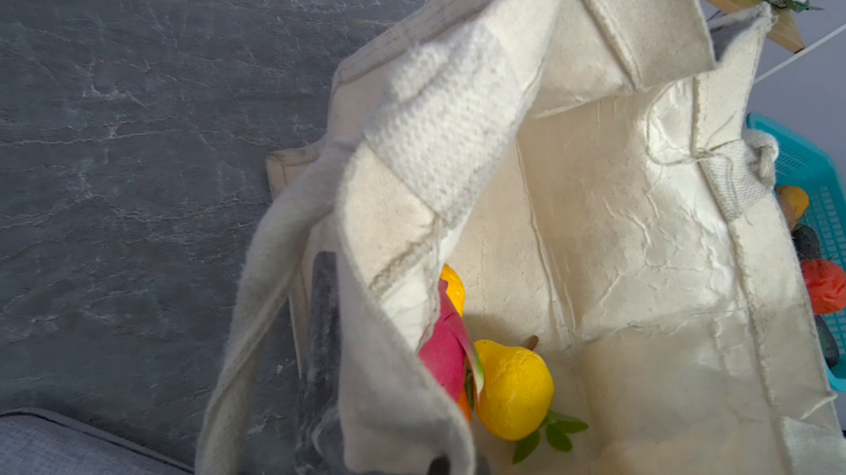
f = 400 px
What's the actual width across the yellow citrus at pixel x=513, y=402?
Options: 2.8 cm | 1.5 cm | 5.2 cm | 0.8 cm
5.2 cm
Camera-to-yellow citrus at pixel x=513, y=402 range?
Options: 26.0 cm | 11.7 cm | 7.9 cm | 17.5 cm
26.0 cm
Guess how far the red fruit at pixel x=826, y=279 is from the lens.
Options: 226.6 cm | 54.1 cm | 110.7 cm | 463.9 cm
54.1 cm
